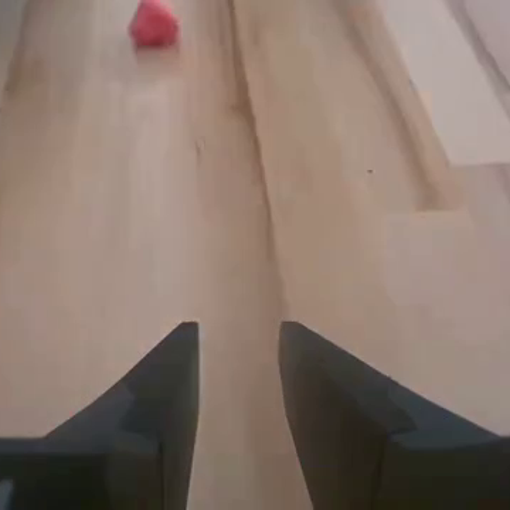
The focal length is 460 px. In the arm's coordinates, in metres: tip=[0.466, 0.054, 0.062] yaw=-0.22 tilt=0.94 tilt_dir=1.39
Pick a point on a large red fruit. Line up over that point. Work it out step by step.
Large red fruit: pixel (153, 27)
Going straight down, the gripper lands at: (242, 413)
Error right in the picture ~ -0.042 m
Error up in the picture ~ 0.215 m
Picture right, in the arm's axes = (cos(yaw), sin(yaw)) = (cos(-0.22), sin(-0.22)) = (0.976, -0.218)
Picture up, in the arm's axes = (-sin(yaw), cos(yaw)) = (0.218, 0.976)
Move = error right * picture right + error up * picture up = -0.042 * (0.976, -0.218) + 0.215 * (0.218, 0.976) = (0.006, 0.219) m
Target = tip + move = (0.466, 0.054) + (0.006, 0.219) = (0.472, 0.273) m
Length of the move = sqrt(0.006**2 + 0.219**2) = 0.219 m
Lined up before moving (within 0.02 m)? 0.219 >= 0.02, so no
